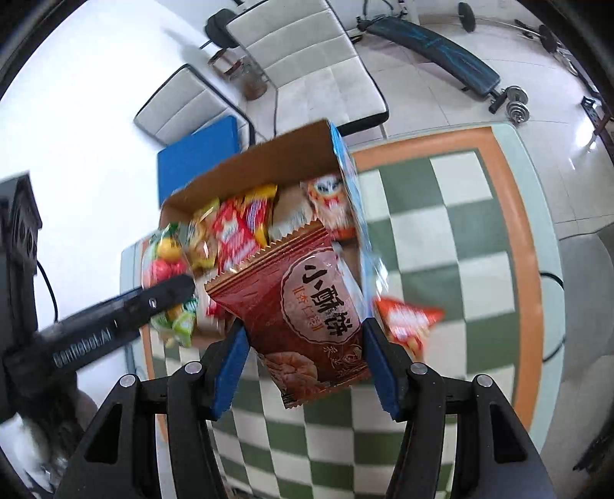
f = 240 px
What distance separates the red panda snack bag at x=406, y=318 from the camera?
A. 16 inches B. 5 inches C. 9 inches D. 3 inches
C
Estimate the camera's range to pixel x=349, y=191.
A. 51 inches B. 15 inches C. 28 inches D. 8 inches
D
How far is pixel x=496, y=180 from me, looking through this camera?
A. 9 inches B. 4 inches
A
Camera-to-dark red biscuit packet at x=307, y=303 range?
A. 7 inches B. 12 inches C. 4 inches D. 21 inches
C
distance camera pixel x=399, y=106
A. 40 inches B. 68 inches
A
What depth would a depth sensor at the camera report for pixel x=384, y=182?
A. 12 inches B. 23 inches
A
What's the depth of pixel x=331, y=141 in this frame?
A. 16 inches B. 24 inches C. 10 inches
C
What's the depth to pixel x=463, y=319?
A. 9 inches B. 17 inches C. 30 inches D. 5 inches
A
